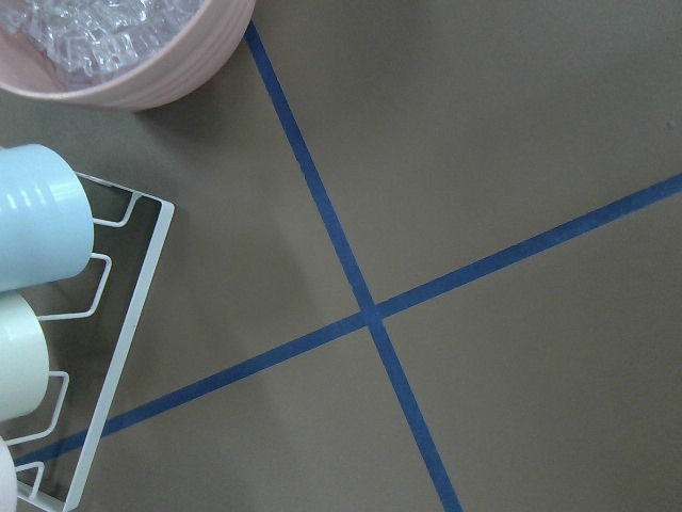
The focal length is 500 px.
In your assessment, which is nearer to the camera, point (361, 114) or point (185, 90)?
point (185, 90)

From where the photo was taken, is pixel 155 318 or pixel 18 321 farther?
pixel 155 318

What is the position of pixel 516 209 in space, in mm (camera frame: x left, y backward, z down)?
(-105, -297, -30)

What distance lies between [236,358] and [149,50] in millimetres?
197

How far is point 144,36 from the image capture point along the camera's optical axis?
0.966ft

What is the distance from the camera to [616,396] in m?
0.28

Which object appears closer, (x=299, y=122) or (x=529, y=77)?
(x=529, y=77)

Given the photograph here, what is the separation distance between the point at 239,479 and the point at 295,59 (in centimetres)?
27.9

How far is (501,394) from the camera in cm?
29.0

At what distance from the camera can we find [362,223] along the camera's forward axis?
316 millimetres

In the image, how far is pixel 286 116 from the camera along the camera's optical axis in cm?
33.3

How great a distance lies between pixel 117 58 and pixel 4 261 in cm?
14.0

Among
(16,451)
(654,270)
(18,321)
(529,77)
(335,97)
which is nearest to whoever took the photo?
(18,321)

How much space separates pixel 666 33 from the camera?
0.941 feet

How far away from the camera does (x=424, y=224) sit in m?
0.31

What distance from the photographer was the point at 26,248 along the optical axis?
237mm

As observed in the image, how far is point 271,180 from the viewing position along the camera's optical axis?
332 millimetres

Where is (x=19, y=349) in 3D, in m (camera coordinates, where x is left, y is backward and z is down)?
(0.161, -0.247, 0.045)

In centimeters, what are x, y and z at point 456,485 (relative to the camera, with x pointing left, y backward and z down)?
(-6.8, -29.1, 13.3)

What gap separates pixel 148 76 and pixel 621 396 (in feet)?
1.02

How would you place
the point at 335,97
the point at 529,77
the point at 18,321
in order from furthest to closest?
1. the point at 335,97
2. the point at 529,77
3. the point at 18,321

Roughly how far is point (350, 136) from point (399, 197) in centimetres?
5.3

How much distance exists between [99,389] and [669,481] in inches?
14.01
